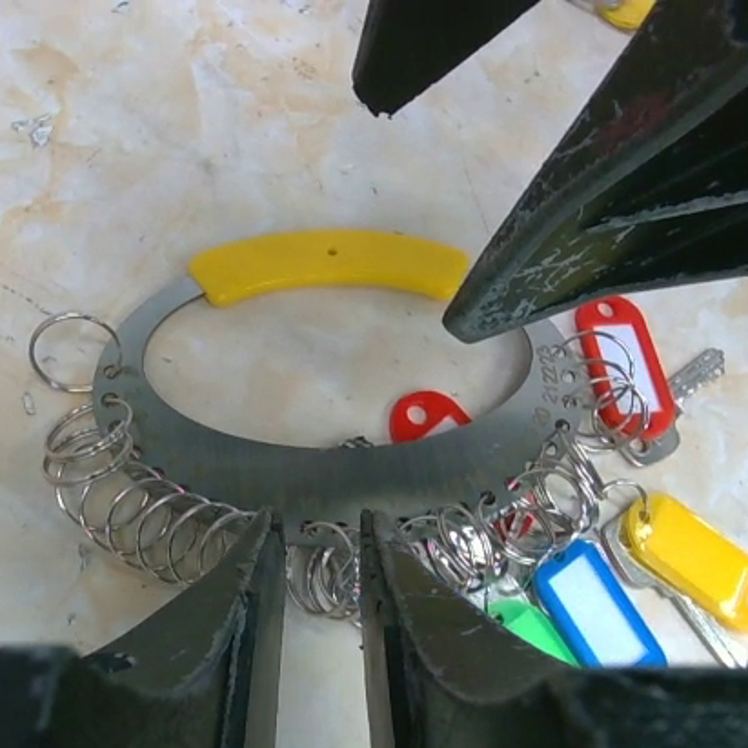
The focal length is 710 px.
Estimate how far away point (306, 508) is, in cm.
17.8
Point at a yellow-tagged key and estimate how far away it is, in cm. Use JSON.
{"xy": [670, 541], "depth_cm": 19.3}
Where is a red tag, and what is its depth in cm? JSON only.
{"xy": [432, 408], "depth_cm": 19.8}
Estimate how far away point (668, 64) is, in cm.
8.0
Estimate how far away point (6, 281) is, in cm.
19.2
